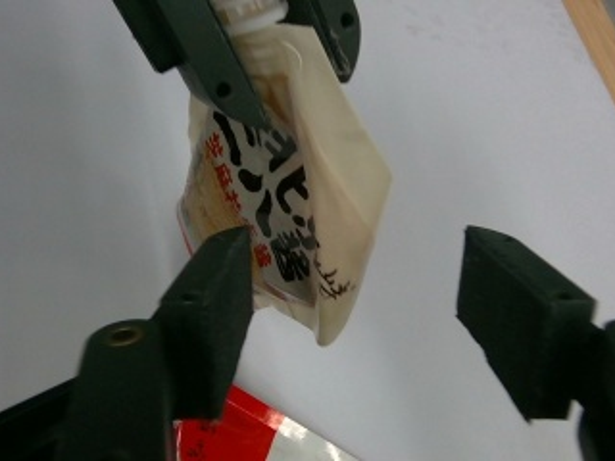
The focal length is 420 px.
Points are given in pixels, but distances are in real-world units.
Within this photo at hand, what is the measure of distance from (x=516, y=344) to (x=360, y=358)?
0.185 m

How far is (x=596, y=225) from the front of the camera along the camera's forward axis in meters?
0.319

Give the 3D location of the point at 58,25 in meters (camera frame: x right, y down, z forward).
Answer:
(-0.168, -0.139, 0.286)

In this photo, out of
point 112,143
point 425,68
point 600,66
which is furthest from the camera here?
point 600,66

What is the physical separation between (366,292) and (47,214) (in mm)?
193

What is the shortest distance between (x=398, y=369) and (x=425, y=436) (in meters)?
0.040

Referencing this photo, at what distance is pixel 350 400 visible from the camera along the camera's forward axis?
23.9cm

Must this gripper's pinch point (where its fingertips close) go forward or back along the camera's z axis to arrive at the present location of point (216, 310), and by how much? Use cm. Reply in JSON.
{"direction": "back", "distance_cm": 4.0}

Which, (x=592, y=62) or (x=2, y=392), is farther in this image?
(x=592, y=62)

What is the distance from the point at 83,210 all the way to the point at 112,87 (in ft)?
0.290

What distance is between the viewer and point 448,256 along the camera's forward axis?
0.284 meters

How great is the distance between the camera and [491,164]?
31.9cm

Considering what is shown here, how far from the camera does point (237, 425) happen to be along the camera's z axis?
20.8cm

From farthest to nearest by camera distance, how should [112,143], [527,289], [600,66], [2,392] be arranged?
[600,66] > [112,143] > [2,392] > [527,289]

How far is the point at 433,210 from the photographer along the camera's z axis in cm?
29.5

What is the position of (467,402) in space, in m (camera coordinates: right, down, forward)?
(0.099, 0.105, 0.252)

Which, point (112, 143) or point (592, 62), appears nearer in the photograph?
point (112, 143)

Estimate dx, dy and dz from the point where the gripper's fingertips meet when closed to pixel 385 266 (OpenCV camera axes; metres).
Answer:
(0.038, 0.017, 0.161)

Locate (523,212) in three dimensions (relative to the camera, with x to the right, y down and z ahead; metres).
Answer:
(0.164, -0.014, 0.310)

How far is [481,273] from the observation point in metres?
0.082

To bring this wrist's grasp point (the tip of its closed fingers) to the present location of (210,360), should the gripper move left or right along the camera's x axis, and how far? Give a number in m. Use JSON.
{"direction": "left", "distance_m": 0.029}

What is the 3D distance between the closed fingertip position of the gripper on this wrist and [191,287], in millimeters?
52

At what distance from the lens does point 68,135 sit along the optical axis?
0.261 metres

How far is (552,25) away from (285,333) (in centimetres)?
38.8

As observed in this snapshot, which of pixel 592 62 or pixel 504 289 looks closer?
pixel 504 289

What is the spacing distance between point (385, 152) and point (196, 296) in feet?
0.836

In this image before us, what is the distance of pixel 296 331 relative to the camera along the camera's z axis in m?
0.246
